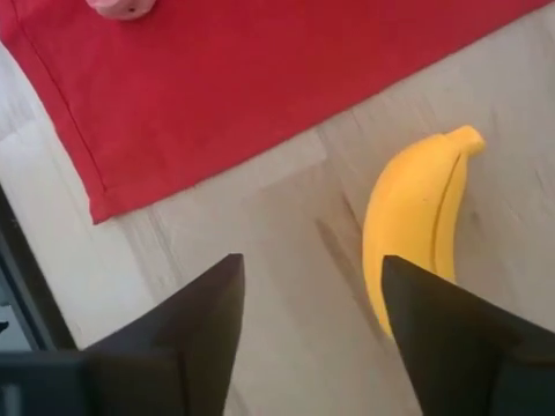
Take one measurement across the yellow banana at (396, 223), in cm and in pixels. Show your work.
Actual size ≈ 3.2 cm
Edges: (365, 217), (454, 236)
Apparent size = √((454 − 365)² + (236 − 217)²) = 91 px
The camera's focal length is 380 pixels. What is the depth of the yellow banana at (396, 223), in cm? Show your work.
Distance = focal length × actual size ÷ apparent size = 380 × 3.2 ÷ 91 = 13.4 cm
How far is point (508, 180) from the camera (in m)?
0.149
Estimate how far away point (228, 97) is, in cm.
17.5
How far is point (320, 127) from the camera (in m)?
0.167
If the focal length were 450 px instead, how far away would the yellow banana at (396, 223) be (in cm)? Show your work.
Distance = focal length × actual size ÷ apparent size = 450 × 3.2 ÷ 91 = 15.8 cm
